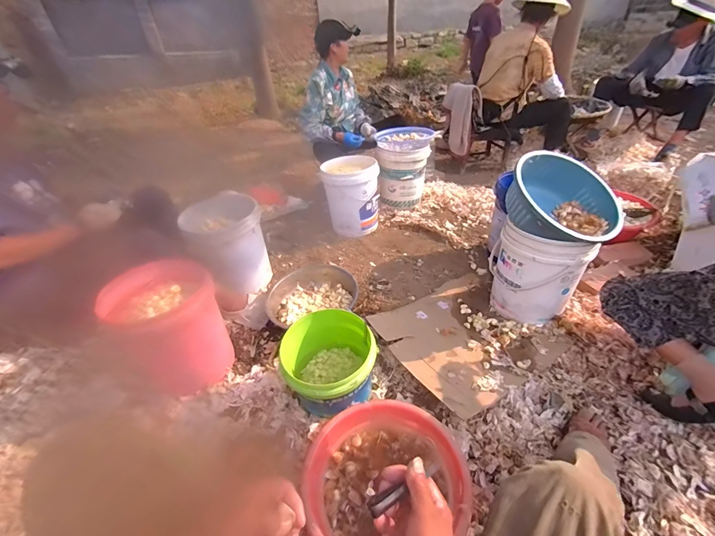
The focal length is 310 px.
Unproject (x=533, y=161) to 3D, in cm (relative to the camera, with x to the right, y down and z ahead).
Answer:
(61.7, -37.4, 110.4)

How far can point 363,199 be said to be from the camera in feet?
5.637

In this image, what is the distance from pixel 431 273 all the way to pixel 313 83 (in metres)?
1.503

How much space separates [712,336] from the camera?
0.787 metres

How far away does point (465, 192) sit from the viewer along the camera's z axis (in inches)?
89.80

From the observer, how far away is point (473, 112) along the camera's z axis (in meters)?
2.316

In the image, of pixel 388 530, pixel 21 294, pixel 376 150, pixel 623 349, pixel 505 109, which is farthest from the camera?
pixel 505 109

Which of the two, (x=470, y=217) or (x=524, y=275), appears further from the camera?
(x=470, y=217)

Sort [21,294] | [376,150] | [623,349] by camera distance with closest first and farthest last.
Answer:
[623,349], [21,294], [376,150]

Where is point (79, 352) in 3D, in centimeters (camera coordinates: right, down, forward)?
(-114.6, 34.9, 129.6)

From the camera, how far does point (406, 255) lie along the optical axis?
169.6 centimetres

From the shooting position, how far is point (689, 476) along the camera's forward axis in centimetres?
76.7

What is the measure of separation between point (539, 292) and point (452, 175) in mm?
1771

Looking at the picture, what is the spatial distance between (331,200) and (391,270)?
51.5 cm

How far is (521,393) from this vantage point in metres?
0.965

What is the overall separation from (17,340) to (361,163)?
5.765ft

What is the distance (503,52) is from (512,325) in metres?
2.094

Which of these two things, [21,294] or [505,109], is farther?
[505,109]

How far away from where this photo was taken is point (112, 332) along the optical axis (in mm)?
1172

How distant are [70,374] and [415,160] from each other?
198.9cm

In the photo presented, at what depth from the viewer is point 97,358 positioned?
1.240 m

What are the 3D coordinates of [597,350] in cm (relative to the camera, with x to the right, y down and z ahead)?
(82.4, 28.3, 107.7)
